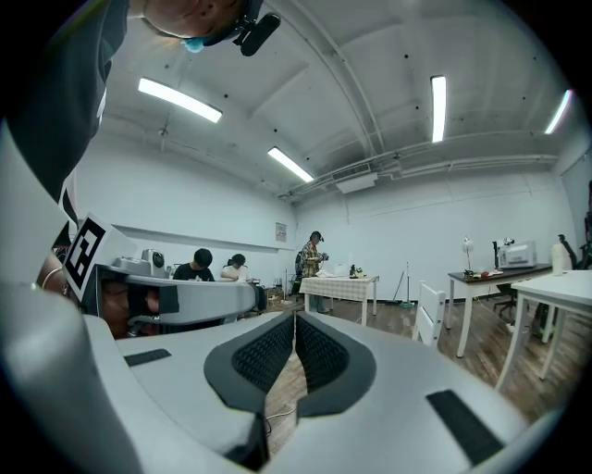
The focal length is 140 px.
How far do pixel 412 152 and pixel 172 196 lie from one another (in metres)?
4.976

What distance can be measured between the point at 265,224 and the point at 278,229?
0.491 metres

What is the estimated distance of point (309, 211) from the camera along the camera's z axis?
14.816ft

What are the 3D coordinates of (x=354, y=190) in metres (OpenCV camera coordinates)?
(1.583, -1.325, 3.425)

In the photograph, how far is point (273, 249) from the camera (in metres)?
3.952

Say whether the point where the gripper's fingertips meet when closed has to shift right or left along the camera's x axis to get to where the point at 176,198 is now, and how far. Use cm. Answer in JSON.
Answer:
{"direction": "left", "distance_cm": 221.8}

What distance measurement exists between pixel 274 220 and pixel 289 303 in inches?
91.06

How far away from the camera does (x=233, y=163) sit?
2.705 m

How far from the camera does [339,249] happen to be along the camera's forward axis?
3.743 meters

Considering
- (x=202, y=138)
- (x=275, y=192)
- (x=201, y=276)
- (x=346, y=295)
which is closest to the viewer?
(x=201, y=276)

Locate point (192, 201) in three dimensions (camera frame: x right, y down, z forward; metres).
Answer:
(-2.018, -0.759, 2.324)

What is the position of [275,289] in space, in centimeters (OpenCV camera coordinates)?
(-53.9, 132.0, 357.1)

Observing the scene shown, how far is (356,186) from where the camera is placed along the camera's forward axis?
3.235 metres

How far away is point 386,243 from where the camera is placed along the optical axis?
2.978 m

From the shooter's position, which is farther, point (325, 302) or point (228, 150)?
point (325, 302)

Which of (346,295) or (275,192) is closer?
(346,295)

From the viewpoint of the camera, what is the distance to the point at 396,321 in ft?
5.788

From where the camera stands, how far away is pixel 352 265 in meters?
1.987

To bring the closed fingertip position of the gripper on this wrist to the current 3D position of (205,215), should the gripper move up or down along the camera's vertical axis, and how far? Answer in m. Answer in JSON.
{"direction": "up", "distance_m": 0.556}

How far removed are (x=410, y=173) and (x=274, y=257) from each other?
13.164ft

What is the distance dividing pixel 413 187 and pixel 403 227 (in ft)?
3.389

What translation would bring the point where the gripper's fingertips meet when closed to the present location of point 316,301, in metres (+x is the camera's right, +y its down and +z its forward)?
(0.428, 1.156, 2.479)

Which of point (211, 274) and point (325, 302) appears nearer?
point (211, 274)

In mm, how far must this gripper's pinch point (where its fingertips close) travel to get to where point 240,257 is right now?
2642

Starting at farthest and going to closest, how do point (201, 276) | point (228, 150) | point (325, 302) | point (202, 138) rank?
1. point (325, 302)
2. point (228, 150)
3. point (202, 138)
4. point (201, 276)

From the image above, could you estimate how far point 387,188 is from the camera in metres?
3.060

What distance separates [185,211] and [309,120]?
113.56 inches
